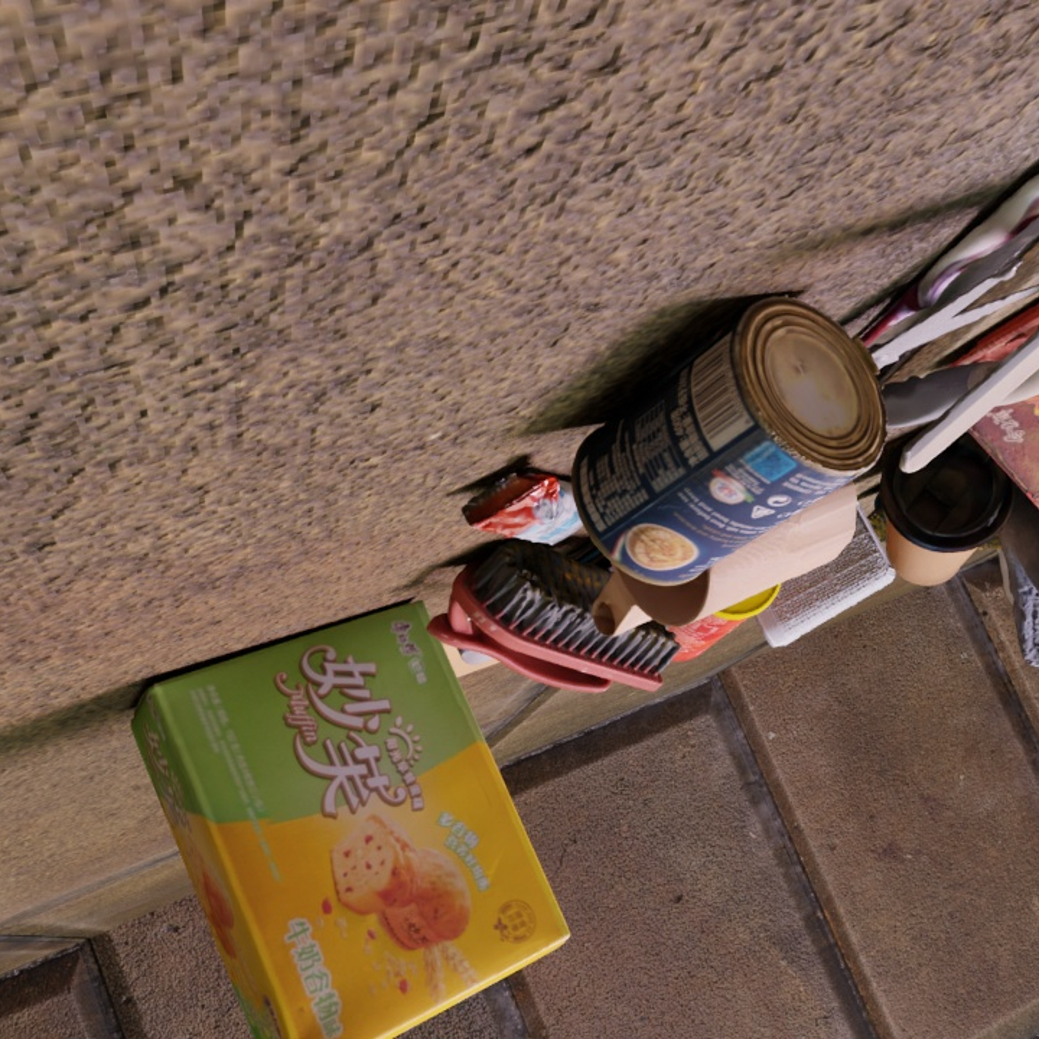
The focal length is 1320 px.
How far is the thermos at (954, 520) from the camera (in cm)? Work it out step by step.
Edges: (911, 435), (911, 583)
True span across the view ~ 10.8 cm
Span in the image = 583 - 435 = 148 px
Distance = focal length * true span / span in the image = 1320 * 10.8 / 148 = 96.3 cm
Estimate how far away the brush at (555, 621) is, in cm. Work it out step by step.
Edges: (455, 578), (669, 664)
True span across the view ~ 12.9 cm
Span in the image = sqrt((669 - 455)**2 + (664 - 578)**2) = 231 px
Distance = focal length * true span / span in the image = 1320 * 12.9 / 231 = 73.7 cm
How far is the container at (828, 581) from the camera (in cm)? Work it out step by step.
Edges: (876, 535), (771, 647)
True span across the view ~ 12.4 cm
Span in the image = sqrt((876 - 771)**2 + (647 - 535)**2) = 154 px
Distance = focal length * true span / span in the image = 1320 * 12.4 / 154 = 106.3 cm
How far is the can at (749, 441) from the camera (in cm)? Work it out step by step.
Edges: (607, 559), (864, 349)
True span across the view ~ 13.0 cm
Span in the image = sqrt((864 - 607)**2 + (559 - 349)**2) = 332 px
Distance = focal length * true span / span in the image = 1320 * 13.0 / 332 = 51.7 cm
